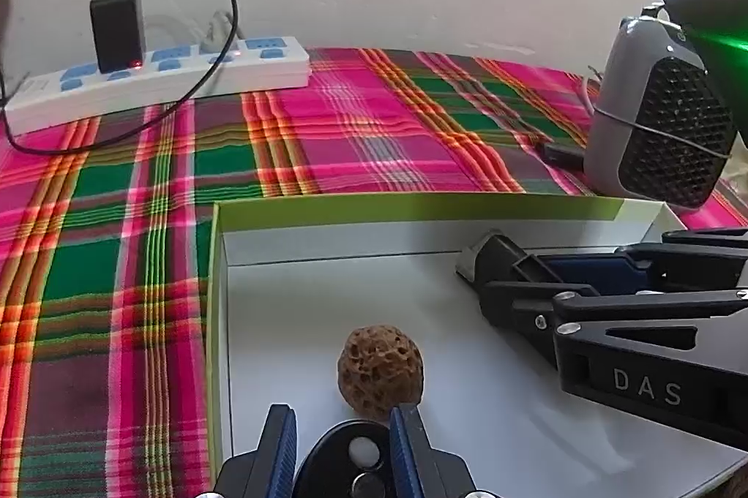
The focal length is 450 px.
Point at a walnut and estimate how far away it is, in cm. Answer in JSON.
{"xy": [380, 365], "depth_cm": 13.6}
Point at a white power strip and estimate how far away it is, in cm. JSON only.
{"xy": [47, 100], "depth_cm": 26.7}
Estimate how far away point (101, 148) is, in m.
0.260
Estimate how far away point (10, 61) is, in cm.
37.2
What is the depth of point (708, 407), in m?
0.072
